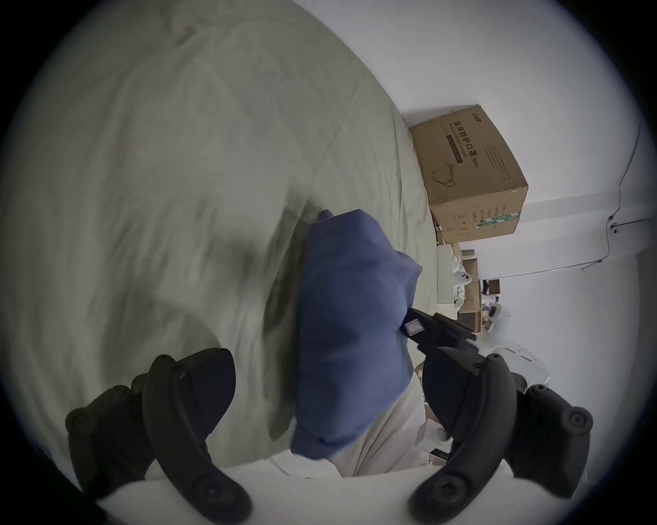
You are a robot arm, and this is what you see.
How far away does the spot at pixel column 345, row 182 sit from the point where this was shot? Give it in centimetres. Format: JSON -> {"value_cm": 23.7}
camera to the spot at pixel column 353, row 157 distance pls
Give it in centimetres. Format: JSON -> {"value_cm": 26.9}
Which is further off, the spot at pixel column 432, row 106 or the spot at pixel column 348, row 312? Format: JSON -> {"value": "spot at pixel column 432, row 106"}
Compare the depth of the spot at pixel column 178, row 196 and the spot at pixel column 356, row 240; which is closer to the camera? Format: JSON -> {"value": "spot at pixel column 178, row 196"}
How far is the spot at pixel column 408, row 248 from where the picture was taken? Give it in centimetres. Format: JSON -> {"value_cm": 39.9}
Work out how far the spot at pixel column 178, row 196 is from the spot at pixel column 408, row 248. Give it in centimetres. Format: JSON -> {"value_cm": 40.5}
need distance the spot at pixel column 345, row 182 to the spot at pixel column 353, row 157
Give it in centimetres. Format: JSON -> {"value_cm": 6.8}
